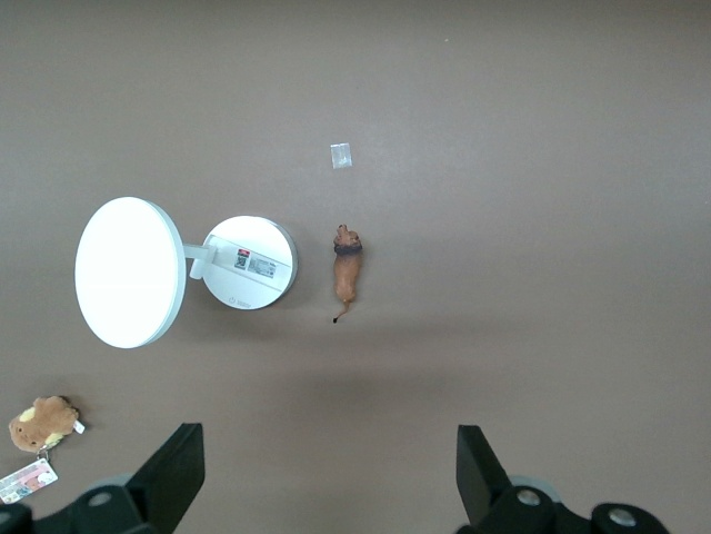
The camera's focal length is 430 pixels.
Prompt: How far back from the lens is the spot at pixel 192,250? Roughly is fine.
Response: 43cm

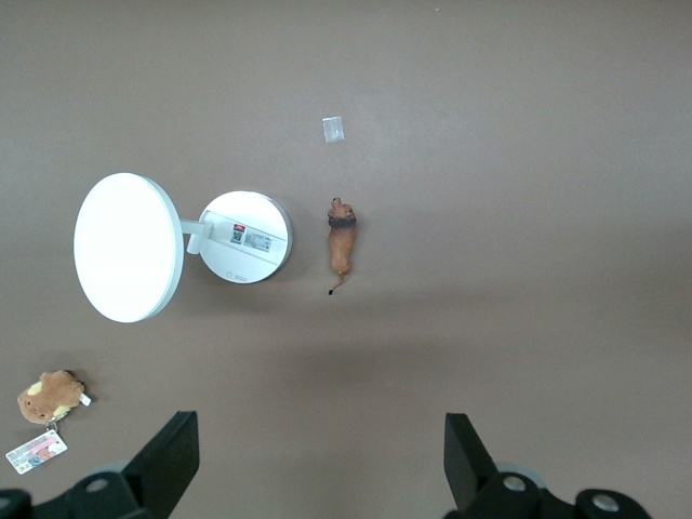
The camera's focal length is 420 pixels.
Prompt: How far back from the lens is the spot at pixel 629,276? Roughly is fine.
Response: 55cm

